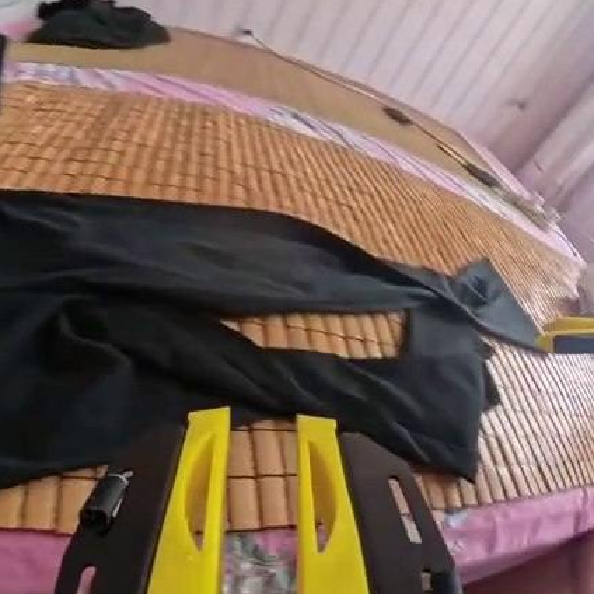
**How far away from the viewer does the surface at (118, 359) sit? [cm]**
The surface at (118, 359) sits about 31.2 cm away.

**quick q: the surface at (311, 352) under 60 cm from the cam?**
yep

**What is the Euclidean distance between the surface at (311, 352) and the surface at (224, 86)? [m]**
Around 0.925 m, point to point.

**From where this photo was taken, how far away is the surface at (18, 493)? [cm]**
It's 21.1 cm away.

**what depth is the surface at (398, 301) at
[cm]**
It's roughly 54.8 cm from the lens.

